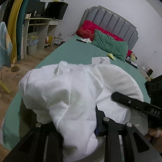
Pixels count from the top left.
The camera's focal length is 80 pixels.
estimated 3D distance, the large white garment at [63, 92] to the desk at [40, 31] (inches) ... 68
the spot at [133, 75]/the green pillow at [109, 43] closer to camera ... spot at [133, 75]
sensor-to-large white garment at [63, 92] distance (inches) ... 3
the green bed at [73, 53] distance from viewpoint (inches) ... 24
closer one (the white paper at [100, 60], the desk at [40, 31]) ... white paper
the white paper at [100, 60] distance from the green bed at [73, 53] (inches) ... 17
